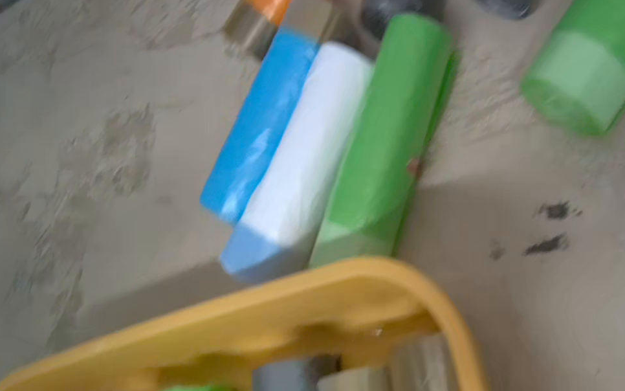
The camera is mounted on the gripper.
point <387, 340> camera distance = 25.0 cm
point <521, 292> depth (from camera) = 21.5 cm
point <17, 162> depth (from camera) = 57.4 cm
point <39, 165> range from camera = 54.6 cm
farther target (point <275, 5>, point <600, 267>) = Point <275, 5>
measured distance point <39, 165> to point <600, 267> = 55.4 cm
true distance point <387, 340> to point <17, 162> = 49.3 cm
